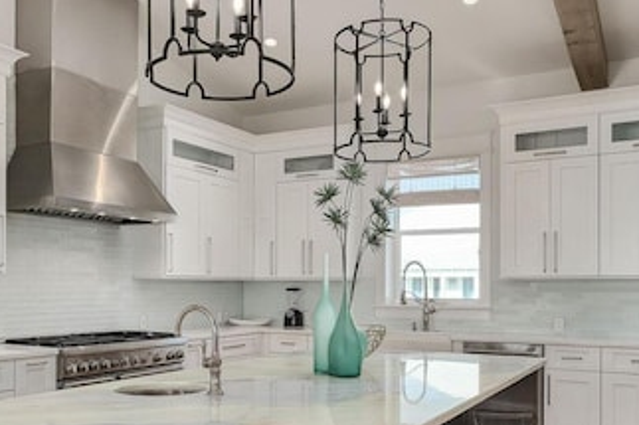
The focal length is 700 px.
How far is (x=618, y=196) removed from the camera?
5.25 m

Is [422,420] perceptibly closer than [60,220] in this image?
Yes

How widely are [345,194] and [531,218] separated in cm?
167

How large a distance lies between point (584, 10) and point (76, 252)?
3753 mm

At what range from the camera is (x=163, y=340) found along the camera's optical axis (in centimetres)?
487

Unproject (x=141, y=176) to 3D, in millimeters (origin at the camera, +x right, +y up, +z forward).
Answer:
(-1307, 251, 5105)

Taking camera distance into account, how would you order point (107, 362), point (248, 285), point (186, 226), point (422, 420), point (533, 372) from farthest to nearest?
point (248, 285) > point (186, 226) > point (107, 362) > point (533, 372) > point (422, 420)

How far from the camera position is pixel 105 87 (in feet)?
16.6

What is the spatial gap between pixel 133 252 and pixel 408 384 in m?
3.45

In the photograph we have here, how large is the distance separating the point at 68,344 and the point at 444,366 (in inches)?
93.7

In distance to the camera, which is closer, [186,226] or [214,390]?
[214,390]

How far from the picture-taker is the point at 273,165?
6578 millimetres

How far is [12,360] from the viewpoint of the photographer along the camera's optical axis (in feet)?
12.5

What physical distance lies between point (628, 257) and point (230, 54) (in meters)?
4.21

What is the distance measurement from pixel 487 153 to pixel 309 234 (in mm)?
1671

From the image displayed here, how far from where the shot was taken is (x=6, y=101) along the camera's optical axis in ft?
14.5

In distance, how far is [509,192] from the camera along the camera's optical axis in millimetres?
5631

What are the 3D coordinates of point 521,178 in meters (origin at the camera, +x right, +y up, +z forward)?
(1.55, 0.24, 5.59)

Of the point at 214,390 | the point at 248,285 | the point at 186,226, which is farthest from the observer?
the point at 248,285

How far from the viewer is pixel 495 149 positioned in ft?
19.8

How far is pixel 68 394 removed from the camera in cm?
237

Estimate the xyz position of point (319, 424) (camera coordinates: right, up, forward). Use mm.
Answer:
(-1, -609, 1957)
